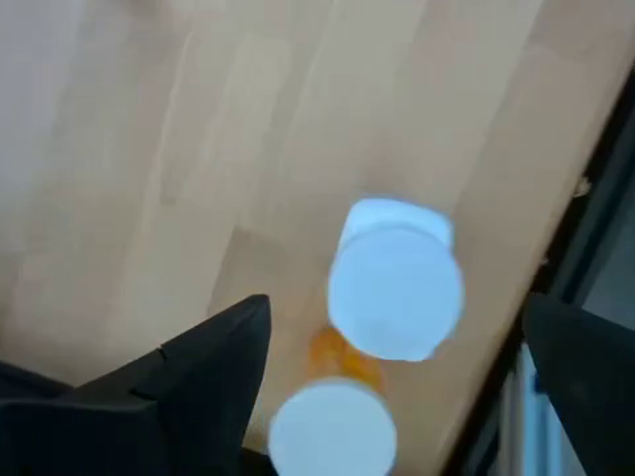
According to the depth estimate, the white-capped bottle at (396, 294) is 12.1 centimeters from the camera.
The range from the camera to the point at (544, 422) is 18.7 centimeters.
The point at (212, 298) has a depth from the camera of 21.5 centimeters.
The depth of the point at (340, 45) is 19.1 centimeters.
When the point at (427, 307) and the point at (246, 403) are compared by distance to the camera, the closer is the point at (246, 403).
